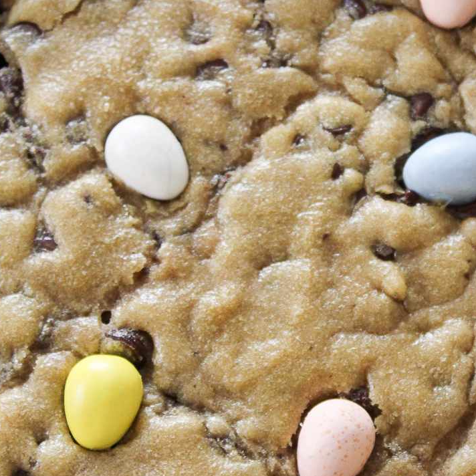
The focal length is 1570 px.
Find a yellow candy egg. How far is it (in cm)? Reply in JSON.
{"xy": [102, 399], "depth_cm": 34.2}
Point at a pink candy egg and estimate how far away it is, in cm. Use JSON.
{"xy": [333, 443], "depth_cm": 34.1}
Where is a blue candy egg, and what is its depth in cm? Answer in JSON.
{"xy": [451, 168], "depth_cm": 35.6}
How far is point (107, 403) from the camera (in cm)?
34.2
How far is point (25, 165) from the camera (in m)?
0.36
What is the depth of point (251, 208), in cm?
36.0
